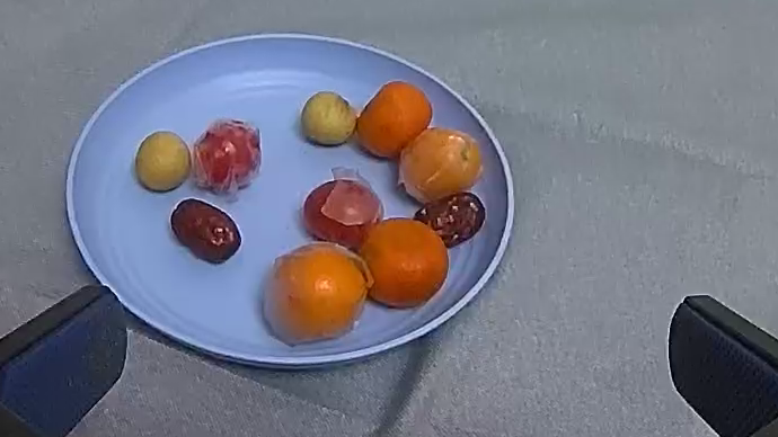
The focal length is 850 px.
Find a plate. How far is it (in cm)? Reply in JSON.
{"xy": [258, 80], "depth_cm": 43.1}
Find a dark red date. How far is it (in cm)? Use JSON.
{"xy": [202, 228], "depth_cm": 34.4}
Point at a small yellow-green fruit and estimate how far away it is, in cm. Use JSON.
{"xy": [165, 161], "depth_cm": 36.7}
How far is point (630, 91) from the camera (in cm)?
46.6
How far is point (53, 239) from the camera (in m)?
0.346
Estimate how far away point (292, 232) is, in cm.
36.6
